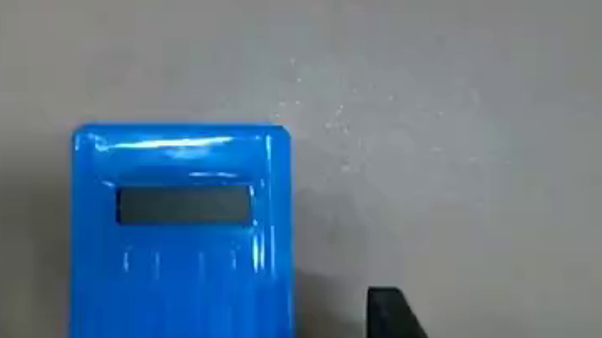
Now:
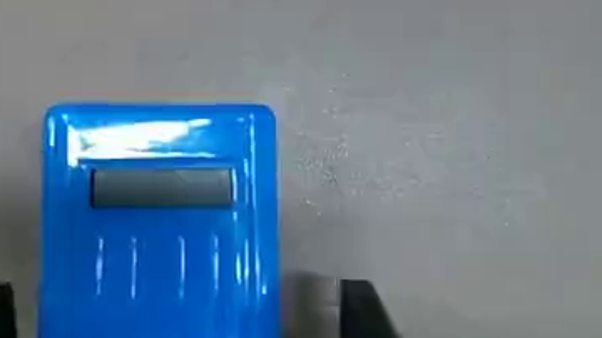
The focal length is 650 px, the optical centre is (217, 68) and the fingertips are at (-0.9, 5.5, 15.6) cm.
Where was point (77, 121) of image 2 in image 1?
[103, 140]
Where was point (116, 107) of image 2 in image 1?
[139, 127]
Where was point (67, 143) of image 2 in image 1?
[94, 161]
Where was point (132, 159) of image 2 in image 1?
[155, 178]
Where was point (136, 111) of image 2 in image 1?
[158, 130]
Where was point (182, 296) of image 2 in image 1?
[202, 304]
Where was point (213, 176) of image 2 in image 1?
[231, 194]
